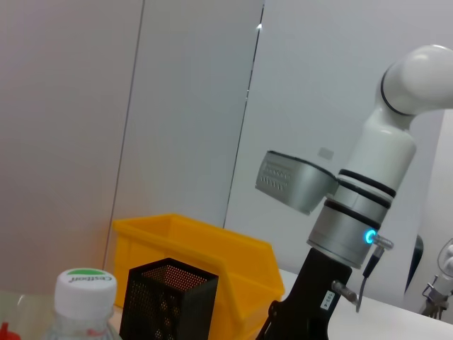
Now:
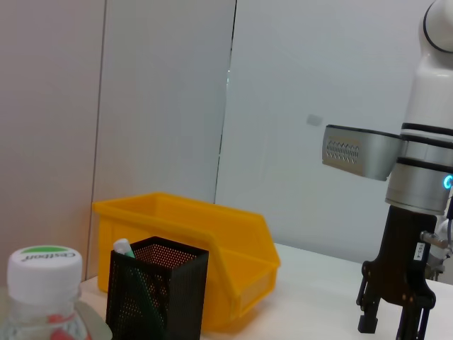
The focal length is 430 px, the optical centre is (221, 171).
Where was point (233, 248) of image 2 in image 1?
[241, 273]
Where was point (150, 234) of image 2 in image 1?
[165, 255]
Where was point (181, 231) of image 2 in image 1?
[194, 254]
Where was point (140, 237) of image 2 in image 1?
[155, 257]
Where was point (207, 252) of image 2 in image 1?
[217, 277]
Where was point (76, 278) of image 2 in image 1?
[111, 299]
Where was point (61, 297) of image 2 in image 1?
[98, 314]
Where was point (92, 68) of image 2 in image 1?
[122, 97]
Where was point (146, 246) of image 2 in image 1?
[161, 267]
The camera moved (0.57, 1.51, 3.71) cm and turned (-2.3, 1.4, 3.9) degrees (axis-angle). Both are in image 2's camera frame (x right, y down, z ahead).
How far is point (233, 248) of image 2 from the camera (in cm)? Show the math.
Match in image 1: (241, 273)
Lens distortion: small
Without the rotation = (241, 273) rotated by (2.3, -1.4, -3.9) degrees = (237, 254)
Parallax in y = 254 - 248 = 6 px, too small to triangulate
Depth ≈ 60.6 cm
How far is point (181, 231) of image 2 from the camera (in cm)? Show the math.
Match in image 1: (194, 254)
Lens distortion: small
Without the rotation = (194, 254) rotated by (2.3, -1.4, -3.9) degrees = (189, 238)
Parallax in x = 189 - 181 = 8 px, too small to triangulate
Depth ≈ 49.1 cm
